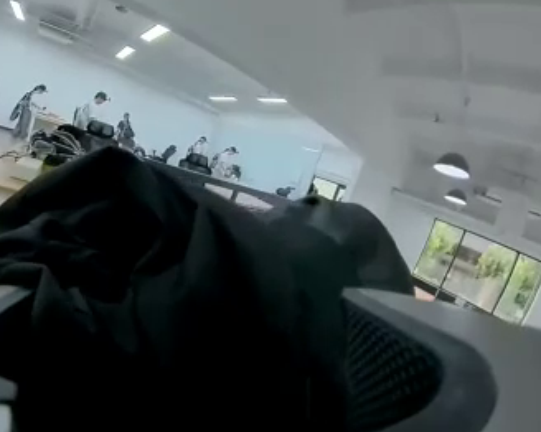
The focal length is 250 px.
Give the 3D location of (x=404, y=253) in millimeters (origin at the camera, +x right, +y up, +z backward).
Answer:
(3630, -1054, -6961)

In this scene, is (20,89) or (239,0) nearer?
(239,0)

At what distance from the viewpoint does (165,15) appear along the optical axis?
140.5cm

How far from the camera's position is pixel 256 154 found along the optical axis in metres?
6.539

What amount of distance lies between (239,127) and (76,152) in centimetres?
558.9

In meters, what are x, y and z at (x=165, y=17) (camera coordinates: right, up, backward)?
(-0.708, 1.524, -1.417)

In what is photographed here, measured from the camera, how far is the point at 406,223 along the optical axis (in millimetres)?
6985

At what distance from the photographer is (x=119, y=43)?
4.334m

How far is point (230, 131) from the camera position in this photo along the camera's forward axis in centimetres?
668.1

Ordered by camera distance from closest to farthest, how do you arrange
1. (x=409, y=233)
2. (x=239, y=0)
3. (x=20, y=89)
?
1. (x=239, y=0)
2. (x=20, y=89)
3. (x=409, y=233)

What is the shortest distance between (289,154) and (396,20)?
3.818m

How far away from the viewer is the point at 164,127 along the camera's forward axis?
6.178 metres

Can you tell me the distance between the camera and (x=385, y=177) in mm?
6293

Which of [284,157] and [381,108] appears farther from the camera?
[284,157]

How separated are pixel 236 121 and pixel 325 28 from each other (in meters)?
4.240

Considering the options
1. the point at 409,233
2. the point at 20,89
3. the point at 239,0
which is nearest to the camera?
the point at 239,0

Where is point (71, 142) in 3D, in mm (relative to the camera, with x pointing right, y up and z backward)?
(-1436, 505, -1385)

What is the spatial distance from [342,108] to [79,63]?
6170mm

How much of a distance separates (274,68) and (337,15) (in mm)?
1400

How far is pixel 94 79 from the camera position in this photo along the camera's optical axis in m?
4.669

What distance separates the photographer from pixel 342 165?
19.466ft

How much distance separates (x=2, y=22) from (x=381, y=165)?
9536 millimetres
